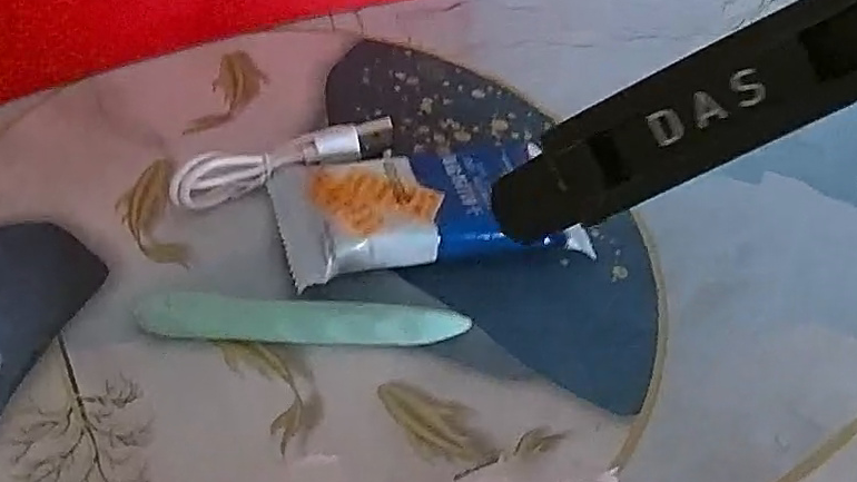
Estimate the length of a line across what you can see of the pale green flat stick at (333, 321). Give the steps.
Real span: about 9.7 cm
Edges: (136, 314), (469, 327)
Apparent span = sqrt((469 - 136)^2 + (327 - 314)^2) = 333 px
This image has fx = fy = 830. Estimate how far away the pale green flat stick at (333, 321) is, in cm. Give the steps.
Depth = focal length * real span / apparent span = 830 * 9.7 / 333 = 24.2 cm
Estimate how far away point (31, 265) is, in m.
0.25
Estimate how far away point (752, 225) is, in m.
0.28
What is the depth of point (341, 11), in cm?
34.1
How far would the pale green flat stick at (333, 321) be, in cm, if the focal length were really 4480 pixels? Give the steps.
Depth = focal length * real span / apparent span = 4480 * 9.7 / 333 = 130.5 cm
